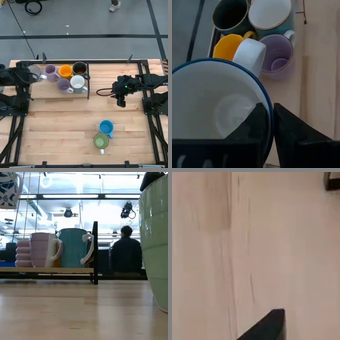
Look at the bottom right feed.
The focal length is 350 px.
How far away from the viewer does the surface at x=210, y=196 sit? Answer in a sentence.
Answer: It's 31.0 centimeters away.
is the surface at x=208, y=213 further away than 10 centimeters from cam
Write 1 for yes and 0 for no.
Answer: 1
Based on this photo, what's the distance between the surface at x=210, y=196 and the surface at x=281, y=296? Tell me briefly.
Answer: Best guess: 10.9 centimeters.
If you measured straight from the surface at x=239, y=174 to the surface at x=326, y=281 with a ruler, what would you get? Tell me briefly.
Answer: Roughly 12.3 centimeters.
Camera distance of the surface at x=239, y=174? Tell me briefly.
Answer: 31.3 centimeters from the camera.
Checking: how far is the surface at x=301, y=190 from the surface at x=321, y=329? Tell me briefly.
Answer: 12.1 centimeters or so.
Could you estimate how far the surface at x=326, y=281 is from the camera? Tell me briefly.
Answer: Depth: 27.3 centimeters.
